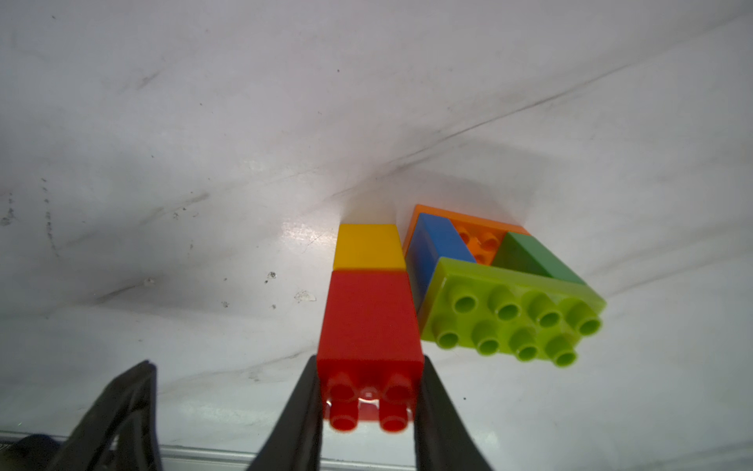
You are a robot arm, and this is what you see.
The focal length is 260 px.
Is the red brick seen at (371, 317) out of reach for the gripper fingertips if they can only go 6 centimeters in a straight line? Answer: No
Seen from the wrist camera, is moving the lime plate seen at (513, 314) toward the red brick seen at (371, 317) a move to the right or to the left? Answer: Left
